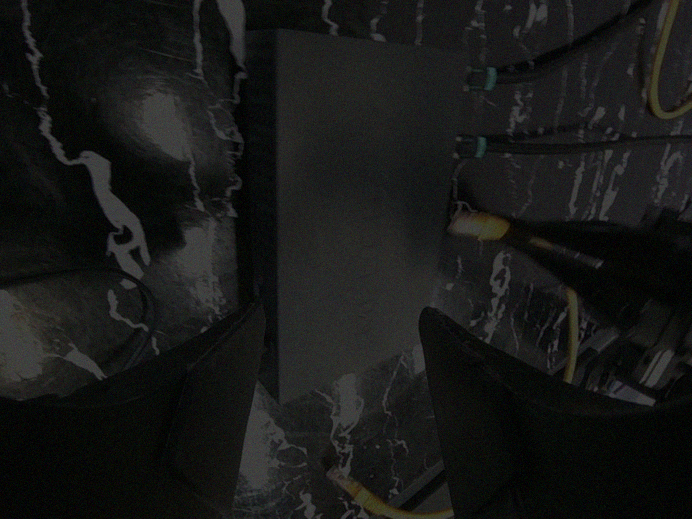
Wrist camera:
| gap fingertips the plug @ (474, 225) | 5 in |
